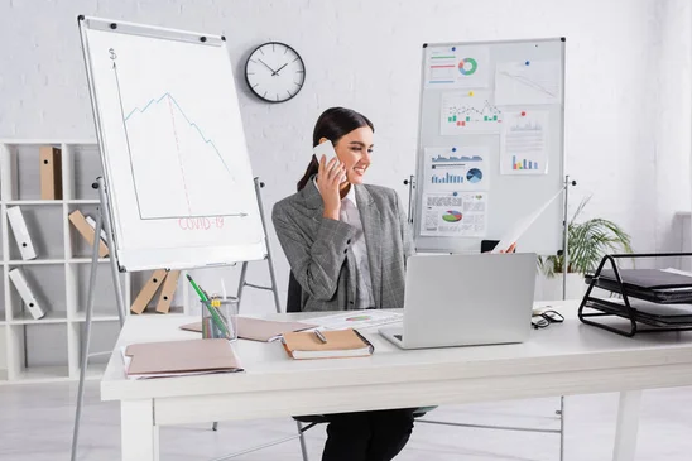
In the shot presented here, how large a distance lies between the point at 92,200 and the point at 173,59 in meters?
1.76

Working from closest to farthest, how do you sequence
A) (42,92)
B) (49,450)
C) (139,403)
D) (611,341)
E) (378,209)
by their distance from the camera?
(139,403)
(611,341)
(378,209)
(49,450)
(42,92)

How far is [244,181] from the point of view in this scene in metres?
2.29

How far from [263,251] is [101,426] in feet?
4.05

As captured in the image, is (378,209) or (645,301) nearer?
(645,301)

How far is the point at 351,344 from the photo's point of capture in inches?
54.8

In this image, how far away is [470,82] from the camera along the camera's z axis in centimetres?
290

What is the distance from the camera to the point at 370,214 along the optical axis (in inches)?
89.0

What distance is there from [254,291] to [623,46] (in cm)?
254

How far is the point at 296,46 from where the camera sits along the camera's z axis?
4.11 m

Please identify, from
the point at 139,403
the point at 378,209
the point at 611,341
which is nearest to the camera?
the point at 139,403

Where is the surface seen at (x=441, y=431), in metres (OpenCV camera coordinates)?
(0.36, 0.76, 2.89)

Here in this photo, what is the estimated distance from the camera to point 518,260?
54.2 inches

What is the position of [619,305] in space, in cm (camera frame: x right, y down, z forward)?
(57, 16, 159)

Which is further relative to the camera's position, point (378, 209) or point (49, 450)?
point (49, 450)

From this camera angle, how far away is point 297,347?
1360 mm

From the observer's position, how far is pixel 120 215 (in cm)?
200

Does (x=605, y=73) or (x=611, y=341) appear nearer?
(x=611, y=341)

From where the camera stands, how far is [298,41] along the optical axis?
13.5 feet

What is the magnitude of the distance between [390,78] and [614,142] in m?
1.37

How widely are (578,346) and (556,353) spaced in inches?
3.2

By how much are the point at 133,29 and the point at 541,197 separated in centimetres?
153

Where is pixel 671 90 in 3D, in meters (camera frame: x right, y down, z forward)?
(1.88, -0.81, 4.37)
